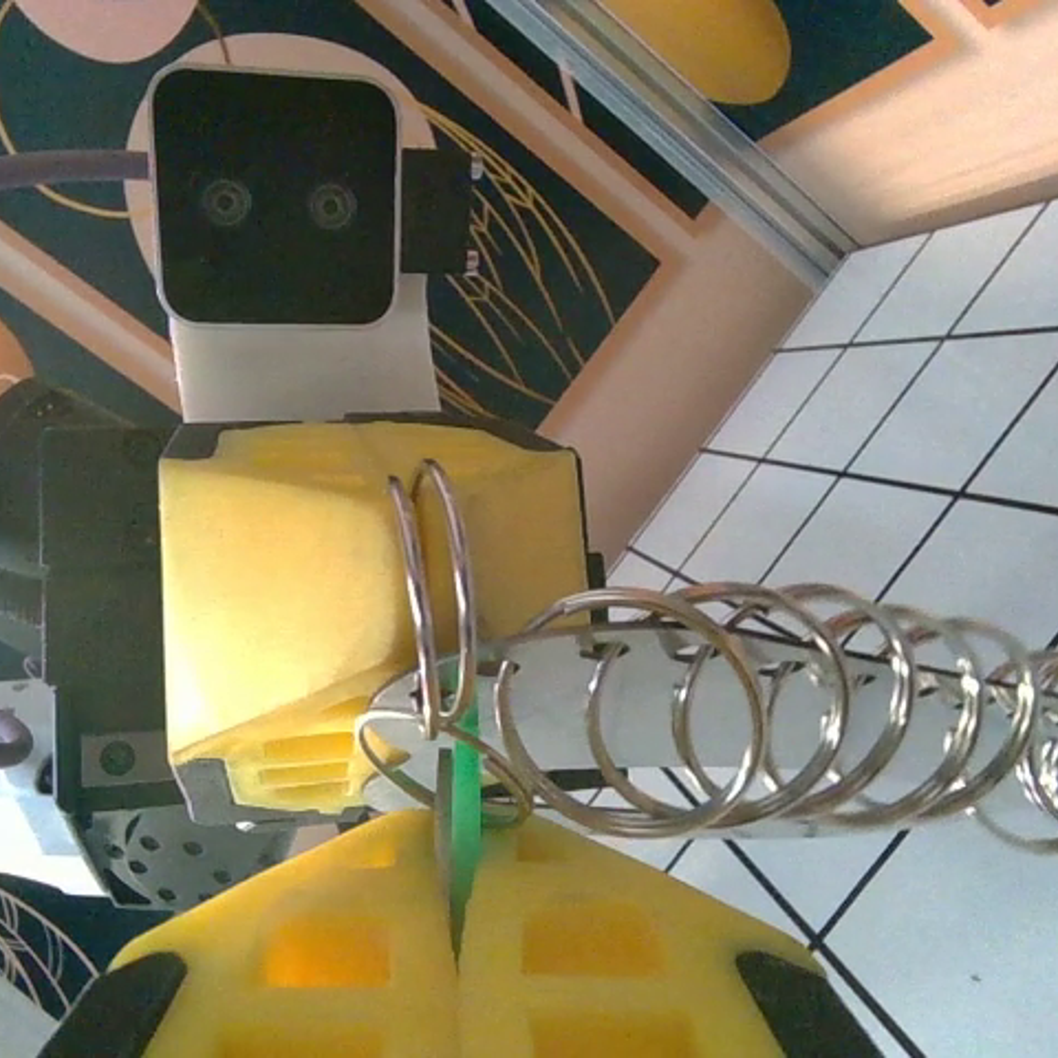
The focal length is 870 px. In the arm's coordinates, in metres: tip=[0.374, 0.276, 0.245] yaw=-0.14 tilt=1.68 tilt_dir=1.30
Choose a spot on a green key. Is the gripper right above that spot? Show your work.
Green key: pixel (455, 805)
Spot straight below the gripper: right of the picture
Error right in the picture ≈ 0.010 m, after correcting for the viewing angle (in raw pixels, the point is left of the landing spot)
Error up in the picture ≈ -0.011 m
Picture right, in the arm's axes = (cos(yaw), sin(yaw)) = (cos(-0.14), sin(-0.14)) = (0.990, -0.140)
Picture up, in the arm's axes = (-sin(yaw), cos(yaw)) = (0.140, 0.990)
Move = error right * picture right + error up * picture up = 0.010 * (0.990, -0.140) + (-0.011) * (0.140, 0.990) = (0.008, -0.012) m
Target = tip + move = (0.374, 0.276) + (0.008, -0.012) = (0.382, 0.264) m
Distance to move = sqrt(0.008^2 + (-0.012)^2) = 0.014 m
Lined up (within 0.02 m)? 0.014 < 0.02, so yes
